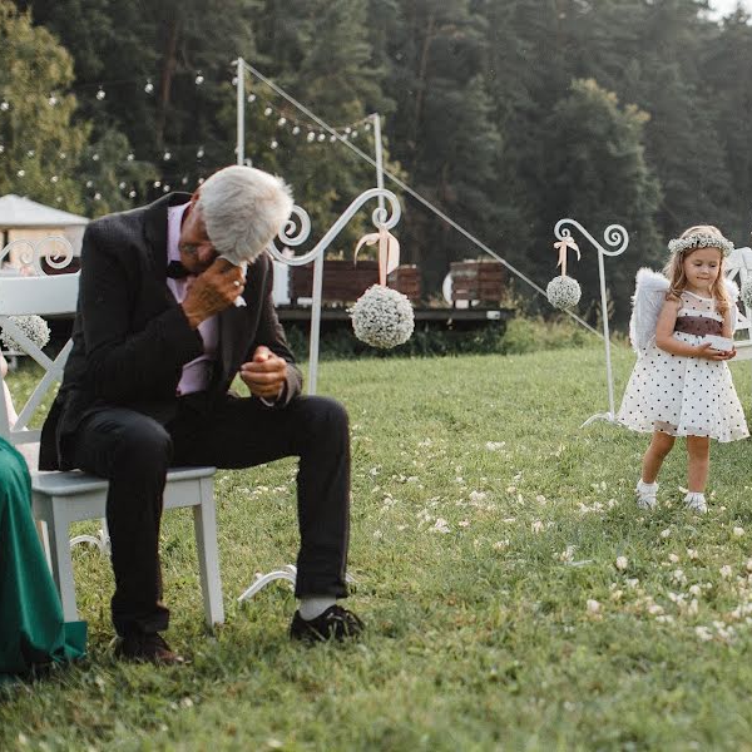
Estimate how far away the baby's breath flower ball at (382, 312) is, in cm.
317.0
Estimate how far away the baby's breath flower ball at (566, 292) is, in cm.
673.4
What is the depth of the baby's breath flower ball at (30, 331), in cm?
419.5
